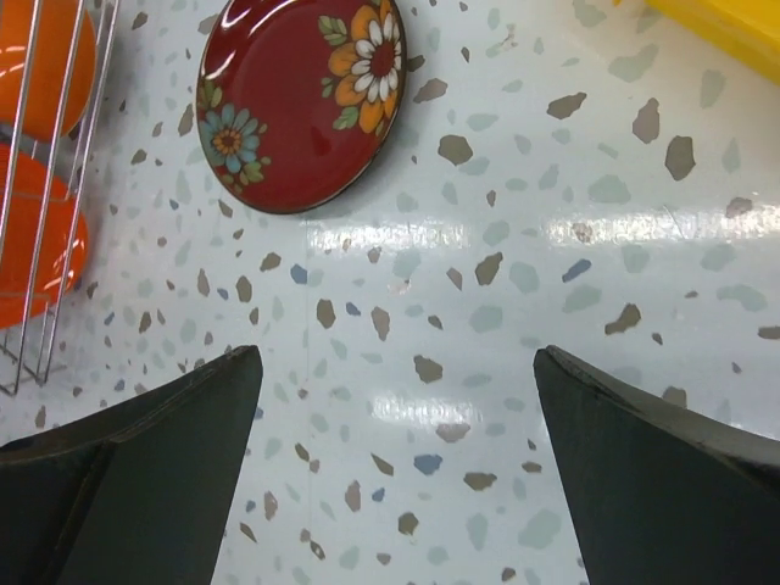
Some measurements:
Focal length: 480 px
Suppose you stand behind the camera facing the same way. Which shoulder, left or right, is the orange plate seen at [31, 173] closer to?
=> left
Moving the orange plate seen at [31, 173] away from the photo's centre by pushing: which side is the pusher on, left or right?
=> right
